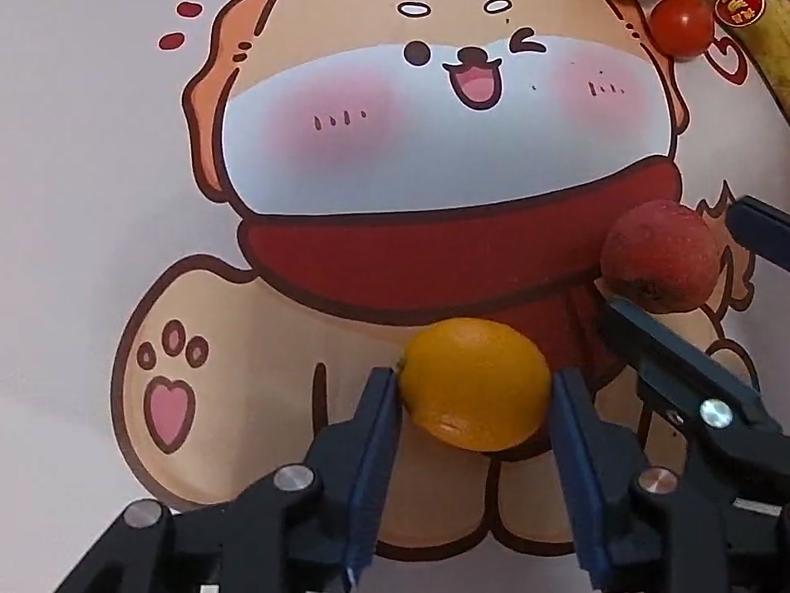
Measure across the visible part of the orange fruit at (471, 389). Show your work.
Real size ≈ 3.1 cm
Edges: (457, 447), (489, 320)
Size in the image = √((489 - 457)² + (447 - 320)²) = 131 px
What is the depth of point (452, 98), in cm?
15.7
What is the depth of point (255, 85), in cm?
14.1
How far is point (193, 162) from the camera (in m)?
0.13
